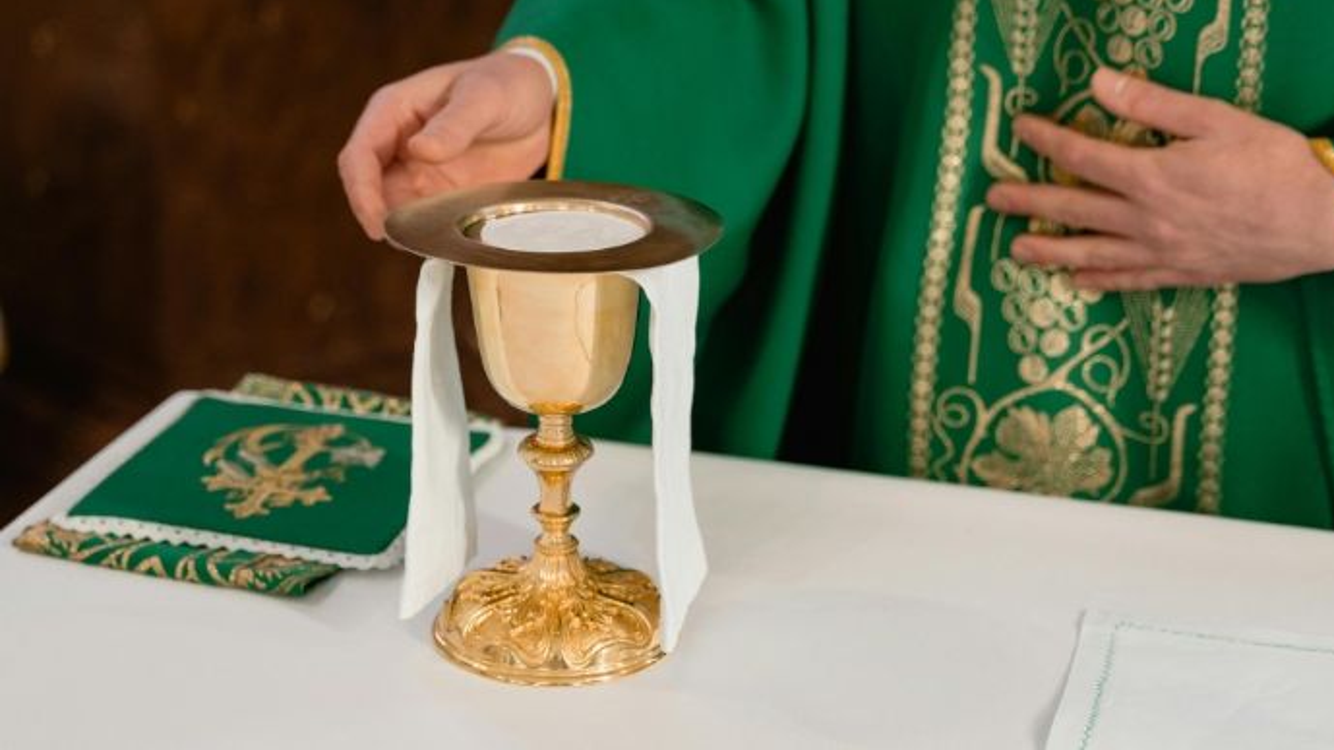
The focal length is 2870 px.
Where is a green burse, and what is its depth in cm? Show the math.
Position in the image: (252, 489)
Edge pixels: (16, 543), (492, 442)
Size in pixels = √((492 - 16)² + (543 - 442)²) = 487 px
Actual size ≈ 24.1 cm
Distance = focal length · actual size / size in pixels = 2870 · 24.1 / 487 = 142.0 cm
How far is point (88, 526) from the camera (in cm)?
137.6
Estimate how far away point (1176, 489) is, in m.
1.705
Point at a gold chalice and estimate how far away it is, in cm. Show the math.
Position in the image: (554, 382)
Edge pixels: (550, 685), (554, 185)
Size in pixels = √((554 - 550)² + (685 - 185)²) = 500 px
Actual size ≈ 21.9 cm
Distance = focal length · actual size / size in pixels = 2870 · 21.9 / 500 = 125.7 cm
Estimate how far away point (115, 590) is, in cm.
132.7
